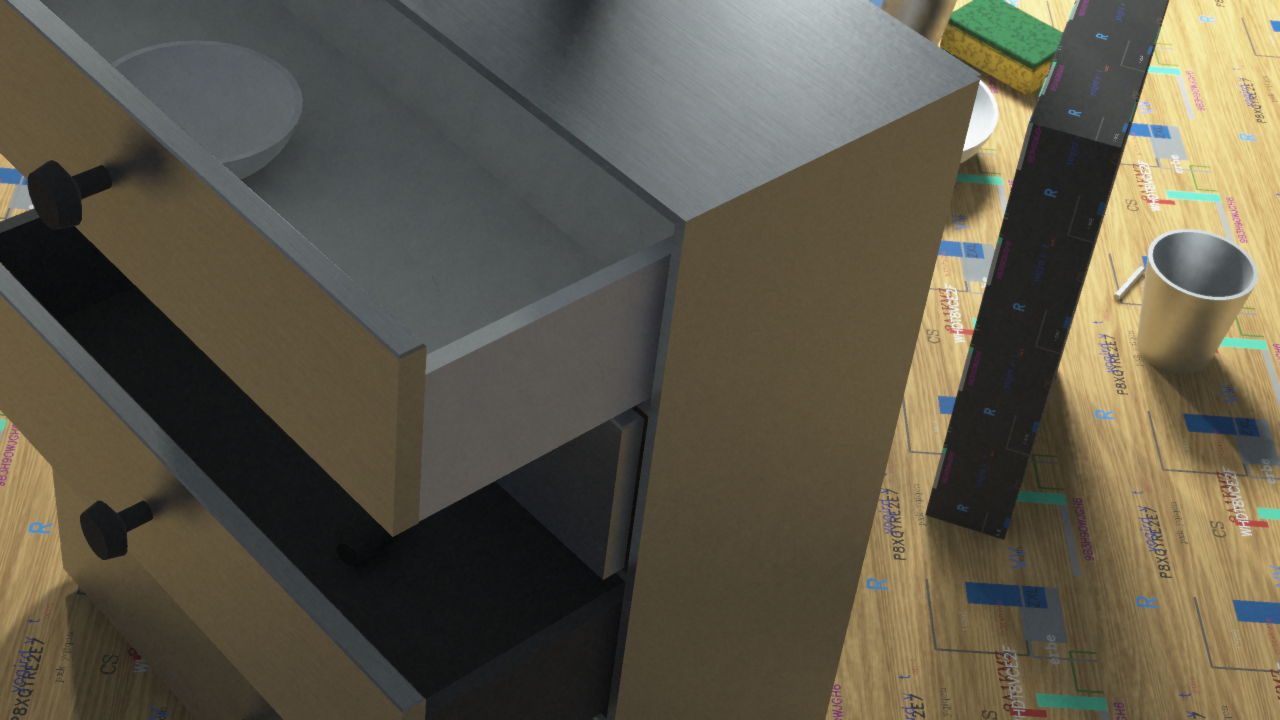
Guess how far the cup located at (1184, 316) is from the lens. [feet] About 5.0 ft
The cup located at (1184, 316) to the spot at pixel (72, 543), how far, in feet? About 2.5 ft
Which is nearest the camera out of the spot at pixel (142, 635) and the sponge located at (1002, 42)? The spot at pixel (142, 635)
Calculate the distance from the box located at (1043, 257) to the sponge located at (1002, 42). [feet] About 1.8 ft
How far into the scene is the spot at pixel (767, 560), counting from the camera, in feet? About 3.4 ft
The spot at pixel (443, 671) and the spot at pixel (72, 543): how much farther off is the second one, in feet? About 0.8 ft
